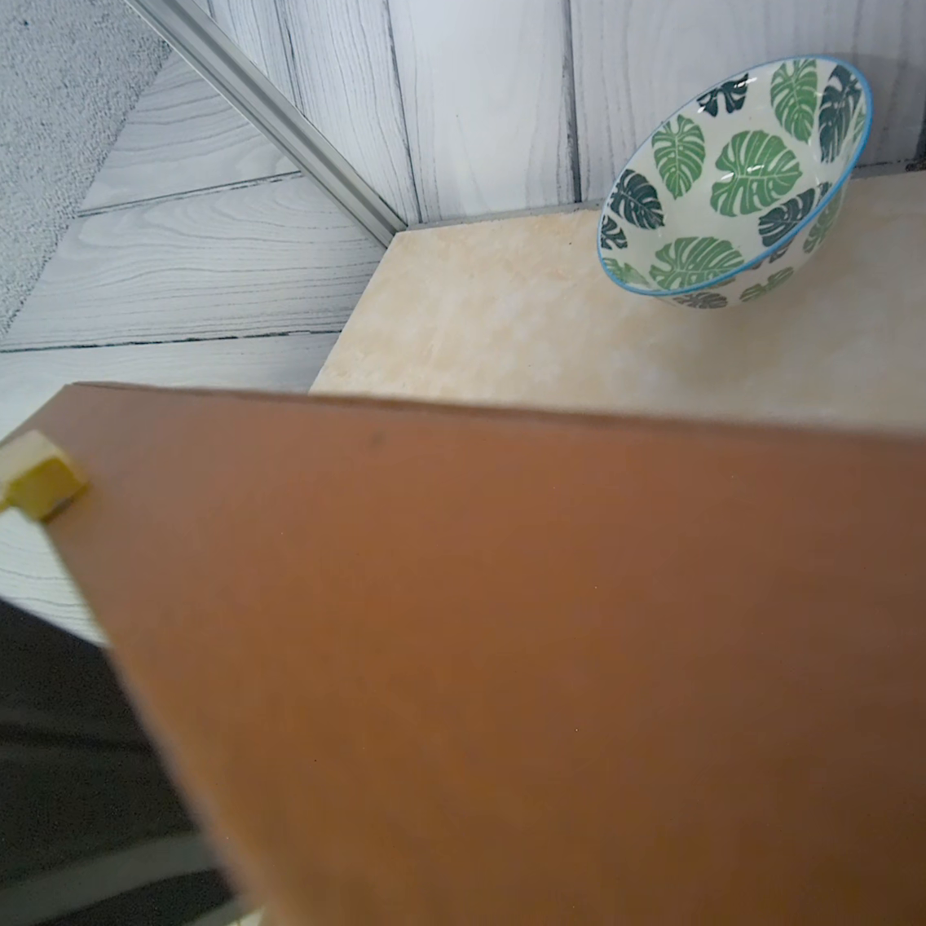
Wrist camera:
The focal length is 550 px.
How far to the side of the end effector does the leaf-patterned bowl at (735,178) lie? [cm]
Right: 12.8 cm.
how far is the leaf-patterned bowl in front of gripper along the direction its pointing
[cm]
26.1 cm.
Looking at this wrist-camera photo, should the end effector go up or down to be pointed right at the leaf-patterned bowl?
Up.
